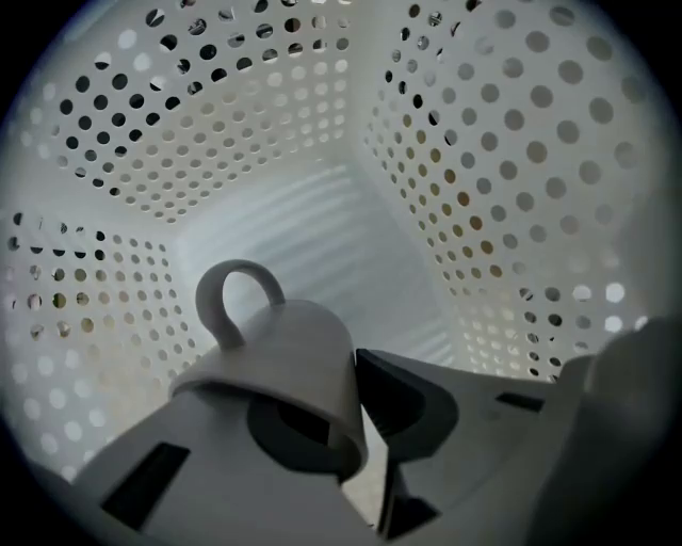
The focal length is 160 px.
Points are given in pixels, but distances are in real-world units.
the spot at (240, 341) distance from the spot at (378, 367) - 73 mm
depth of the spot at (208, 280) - 66 mm
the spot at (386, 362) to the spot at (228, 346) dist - 83 mm
